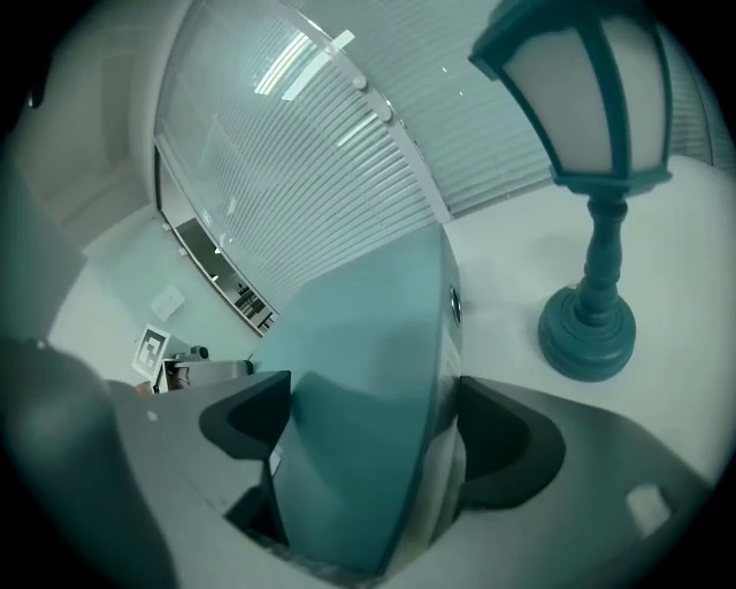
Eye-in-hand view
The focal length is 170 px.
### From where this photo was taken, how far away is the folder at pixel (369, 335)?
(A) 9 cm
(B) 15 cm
A

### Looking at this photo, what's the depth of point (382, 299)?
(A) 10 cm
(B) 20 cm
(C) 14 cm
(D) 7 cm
A

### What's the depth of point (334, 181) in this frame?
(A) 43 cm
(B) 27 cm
A

